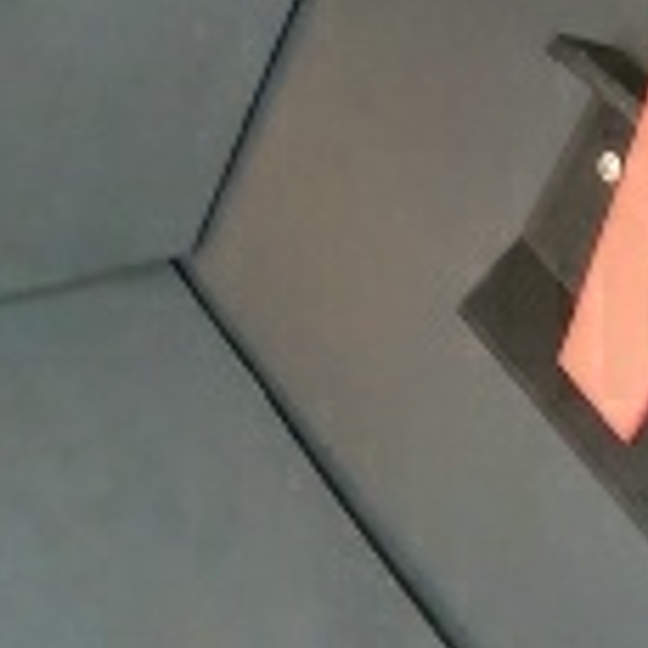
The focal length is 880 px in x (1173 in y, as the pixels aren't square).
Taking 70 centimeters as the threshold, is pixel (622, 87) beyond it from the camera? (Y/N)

N

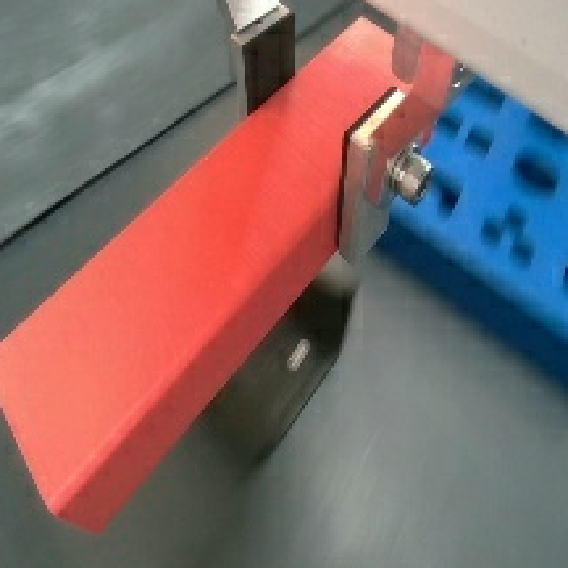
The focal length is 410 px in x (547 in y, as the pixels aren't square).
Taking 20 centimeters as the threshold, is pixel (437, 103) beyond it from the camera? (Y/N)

N

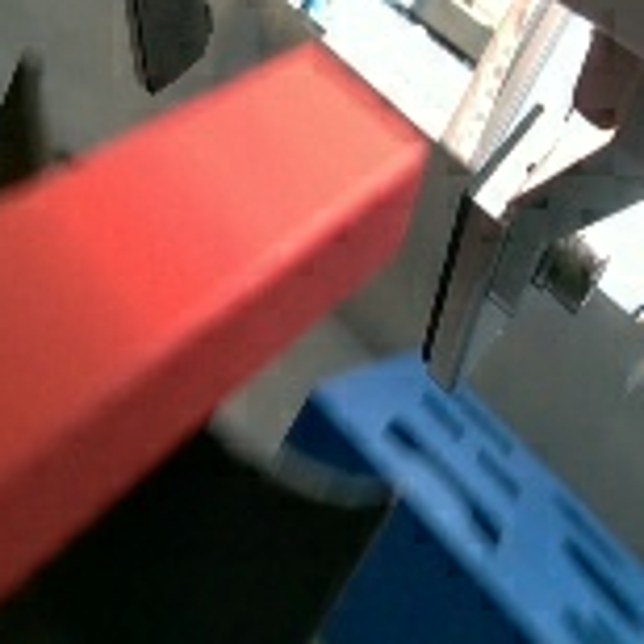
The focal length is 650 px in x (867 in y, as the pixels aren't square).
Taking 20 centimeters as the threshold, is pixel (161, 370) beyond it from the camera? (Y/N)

N

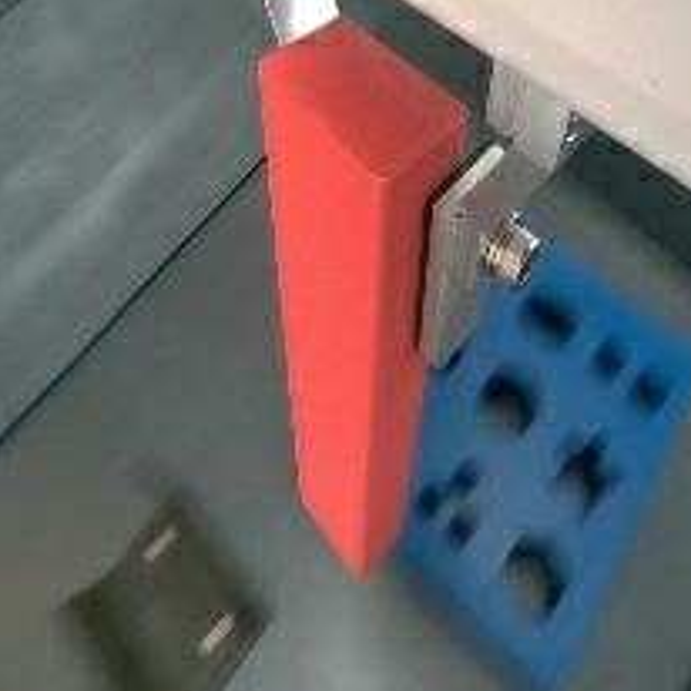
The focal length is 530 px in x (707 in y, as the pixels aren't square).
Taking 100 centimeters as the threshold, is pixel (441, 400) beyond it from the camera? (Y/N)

N

